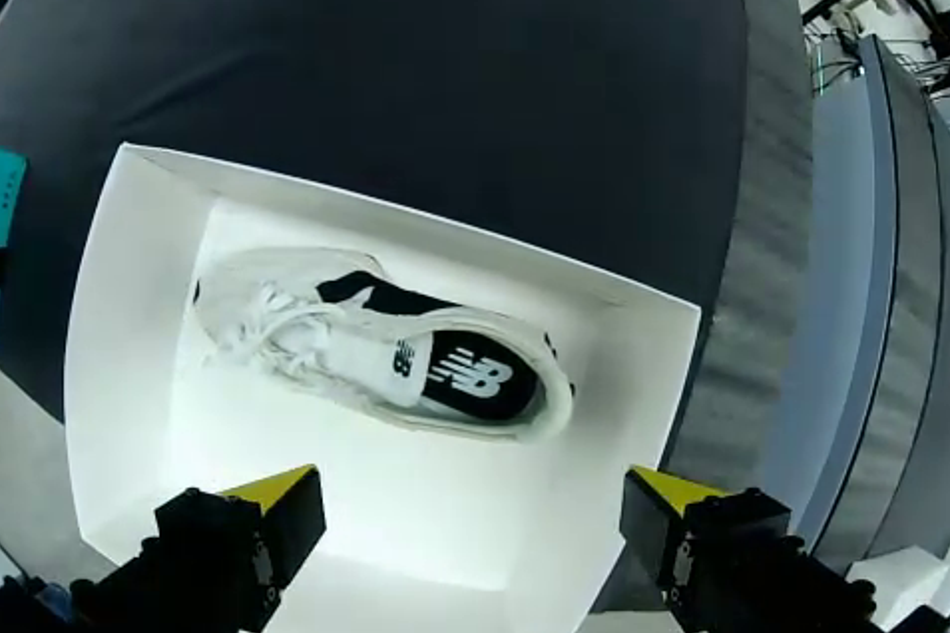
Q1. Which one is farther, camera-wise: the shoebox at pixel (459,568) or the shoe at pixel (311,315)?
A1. The shoebox.

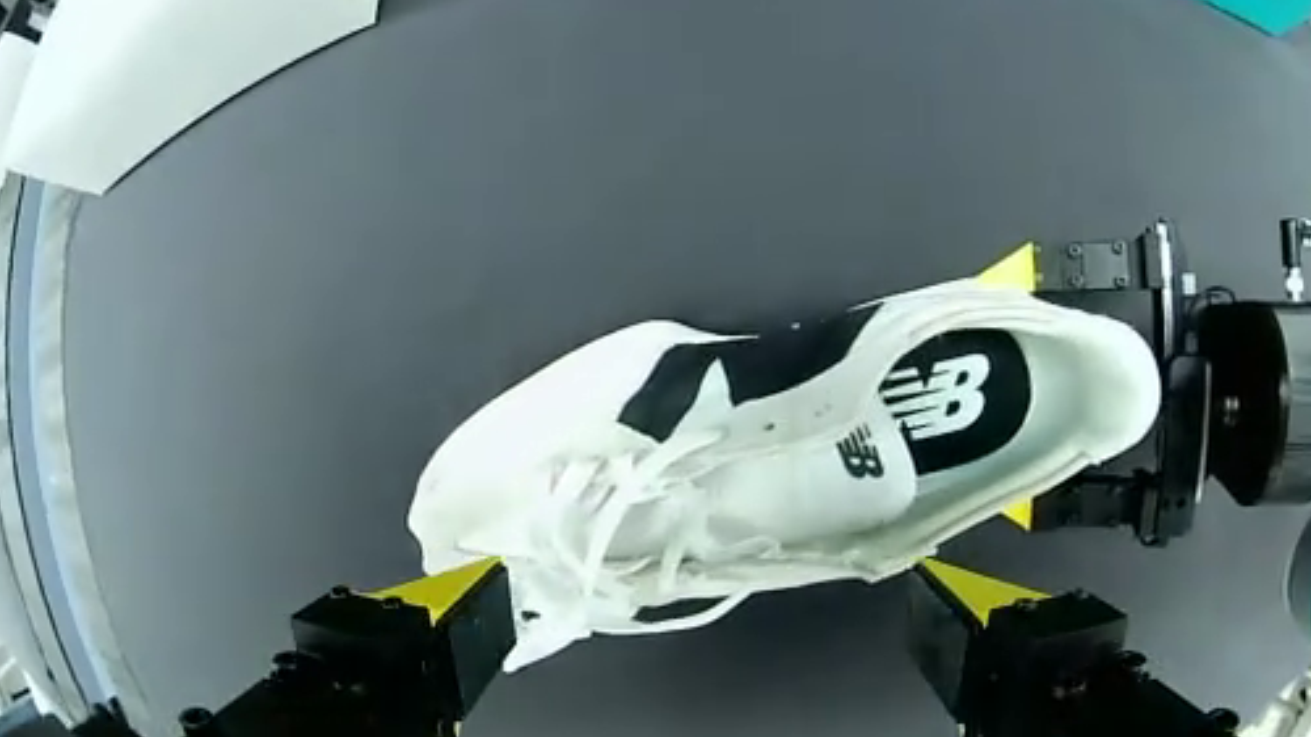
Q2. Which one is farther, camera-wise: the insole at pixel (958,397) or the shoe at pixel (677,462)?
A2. The insole.

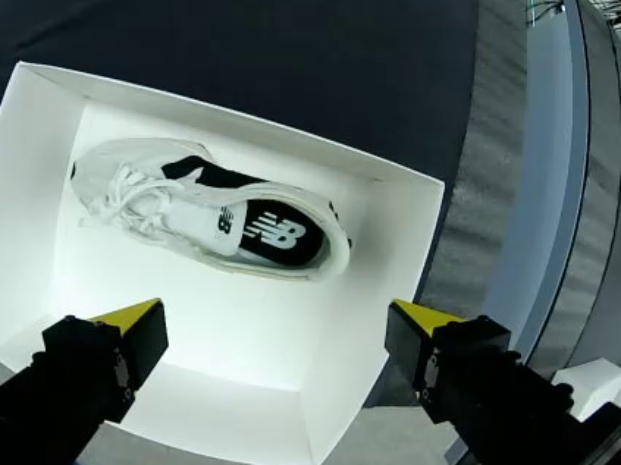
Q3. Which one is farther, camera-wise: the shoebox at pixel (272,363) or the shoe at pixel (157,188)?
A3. The shoebox.

